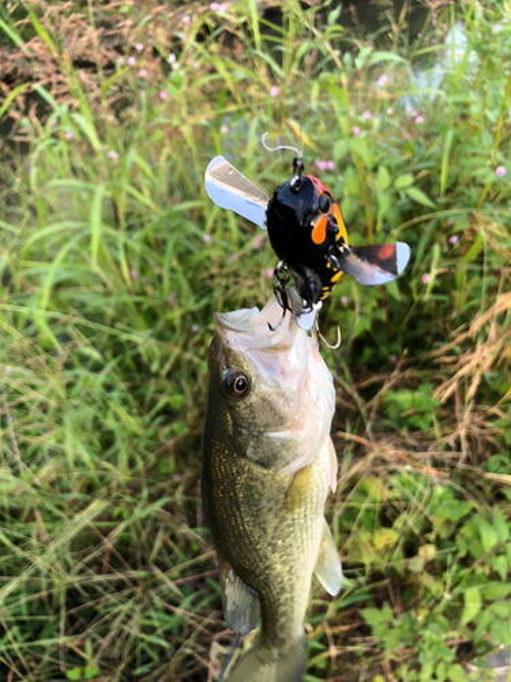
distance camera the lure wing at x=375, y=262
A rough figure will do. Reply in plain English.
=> Roughly 23 cm from the viewpoint.
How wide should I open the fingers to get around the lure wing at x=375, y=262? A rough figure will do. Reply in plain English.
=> My estimate is 2 cm.
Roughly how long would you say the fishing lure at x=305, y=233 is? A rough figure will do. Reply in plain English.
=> Best guess, 10 cm.
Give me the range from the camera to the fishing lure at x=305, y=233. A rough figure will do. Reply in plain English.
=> The camera is 21 cm from the fishing lure at x=305, y=233.
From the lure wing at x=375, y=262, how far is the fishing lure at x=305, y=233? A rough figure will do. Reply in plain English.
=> About 4 cm.
